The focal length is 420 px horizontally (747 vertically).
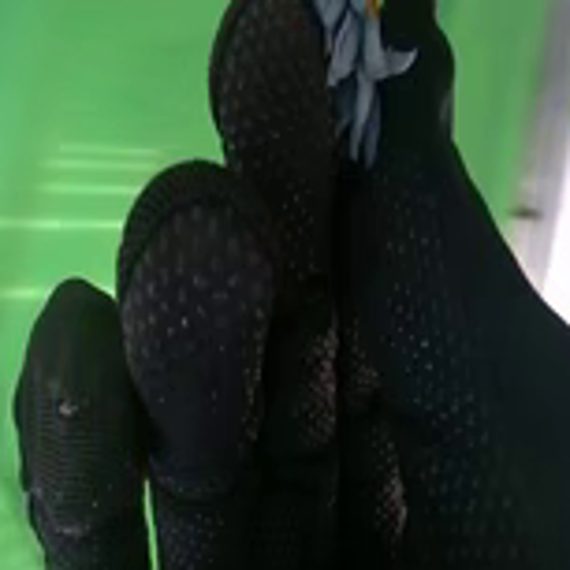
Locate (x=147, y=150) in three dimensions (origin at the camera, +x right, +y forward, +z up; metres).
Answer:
(-0.358, 1.069, 0.195)

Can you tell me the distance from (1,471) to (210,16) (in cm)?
94.4

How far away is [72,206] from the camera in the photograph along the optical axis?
1.065 metres

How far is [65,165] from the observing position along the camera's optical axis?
103.9 centimetres

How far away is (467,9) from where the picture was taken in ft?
4.191

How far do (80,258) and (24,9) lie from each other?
0.363 m

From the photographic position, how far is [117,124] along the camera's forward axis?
1.041m

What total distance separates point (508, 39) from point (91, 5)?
1.178m

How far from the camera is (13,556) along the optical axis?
1.183m

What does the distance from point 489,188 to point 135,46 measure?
3.563 ft

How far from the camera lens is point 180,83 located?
3.443 feet

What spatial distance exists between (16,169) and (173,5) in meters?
0.468

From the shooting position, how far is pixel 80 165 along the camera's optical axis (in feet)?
3.433

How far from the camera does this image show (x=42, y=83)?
986mm

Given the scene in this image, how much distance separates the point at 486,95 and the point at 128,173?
1054 millimetres

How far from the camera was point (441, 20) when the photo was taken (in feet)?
4.100

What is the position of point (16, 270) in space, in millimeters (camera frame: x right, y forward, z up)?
(-726, 1069, 24)

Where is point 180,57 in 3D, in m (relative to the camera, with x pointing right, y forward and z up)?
(-0.260, 1.036, 0.316)
